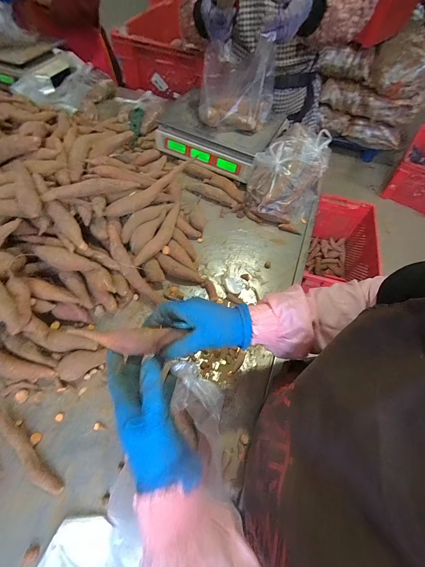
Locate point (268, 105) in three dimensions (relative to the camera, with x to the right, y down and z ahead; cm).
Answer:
(17.1, -54.7, 79.5)

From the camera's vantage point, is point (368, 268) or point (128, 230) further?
point (368, 268)

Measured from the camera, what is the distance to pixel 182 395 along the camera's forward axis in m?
0.34

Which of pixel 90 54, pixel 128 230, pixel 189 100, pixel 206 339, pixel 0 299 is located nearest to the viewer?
pixel 206 339

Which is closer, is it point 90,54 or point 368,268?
point 90,54

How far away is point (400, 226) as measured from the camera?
6.824 ft

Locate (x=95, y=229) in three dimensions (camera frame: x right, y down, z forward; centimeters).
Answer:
(-27.0, -12.5, 59.4)

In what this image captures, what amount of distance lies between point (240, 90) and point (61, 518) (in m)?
1.01

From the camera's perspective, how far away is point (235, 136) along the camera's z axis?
0.79m

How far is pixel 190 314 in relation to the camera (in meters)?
0.33

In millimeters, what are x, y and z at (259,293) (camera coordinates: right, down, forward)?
(110, 24, 607)

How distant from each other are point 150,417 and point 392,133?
2.77 m

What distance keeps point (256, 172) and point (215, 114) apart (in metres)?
0.22

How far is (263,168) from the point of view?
0.71 m

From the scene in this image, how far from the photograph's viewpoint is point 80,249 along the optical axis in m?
0.53

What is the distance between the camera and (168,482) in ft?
0.69

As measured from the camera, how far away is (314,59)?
36.05 inches

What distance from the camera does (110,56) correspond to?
1.16m

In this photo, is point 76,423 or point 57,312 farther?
point 57,312

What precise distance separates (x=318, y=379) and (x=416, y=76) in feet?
8.49

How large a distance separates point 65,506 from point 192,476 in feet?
1.02

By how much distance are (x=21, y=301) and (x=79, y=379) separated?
17.9cm

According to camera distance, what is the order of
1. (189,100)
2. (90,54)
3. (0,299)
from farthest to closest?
(90,54) > (189,100) > (0,299)
